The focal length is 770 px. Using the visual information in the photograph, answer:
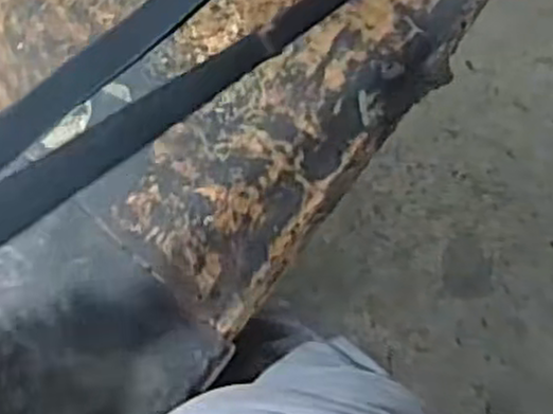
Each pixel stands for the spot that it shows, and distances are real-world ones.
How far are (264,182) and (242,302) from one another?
10.1 cm

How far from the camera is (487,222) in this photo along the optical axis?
1.500 meters

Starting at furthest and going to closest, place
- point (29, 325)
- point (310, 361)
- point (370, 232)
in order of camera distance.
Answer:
1. point (370, 232)
2. point (310, 361)
3. point (29, 325)

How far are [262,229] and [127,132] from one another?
0.252 metres

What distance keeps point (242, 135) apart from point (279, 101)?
4.4cm

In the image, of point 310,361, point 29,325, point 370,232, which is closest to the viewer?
point 29,325

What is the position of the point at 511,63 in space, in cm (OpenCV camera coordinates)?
(43.1, -27.5, 152.8)

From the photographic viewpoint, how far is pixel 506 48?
4.982ft

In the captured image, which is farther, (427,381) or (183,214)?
(427,381)

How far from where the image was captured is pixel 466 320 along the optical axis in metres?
1.492

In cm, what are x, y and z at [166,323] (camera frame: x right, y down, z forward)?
(-9.1, 9.5, 64.8)

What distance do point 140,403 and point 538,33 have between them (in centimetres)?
122.1

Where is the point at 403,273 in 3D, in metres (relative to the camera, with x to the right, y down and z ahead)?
(0.218, 0.114, 1.485)

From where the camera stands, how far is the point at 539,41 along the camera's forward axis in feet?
5.172

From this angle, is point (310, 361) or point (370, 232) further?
point (370, 232)

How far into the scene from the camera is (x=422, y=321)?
1487 millimetres

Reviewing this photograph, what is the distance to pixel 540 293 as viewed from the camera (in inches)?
58.67

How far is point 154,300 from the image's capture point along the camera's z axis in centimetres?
64.8

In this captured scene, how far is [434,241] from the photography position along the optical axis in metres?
1.494

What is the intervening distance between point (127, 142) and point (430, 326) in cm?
112.9

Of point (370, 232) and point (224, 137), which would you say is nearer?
point (224, 137)

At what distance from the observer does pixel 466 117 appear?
60.79 inches

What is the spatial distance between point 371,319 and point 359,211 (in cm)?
19.0
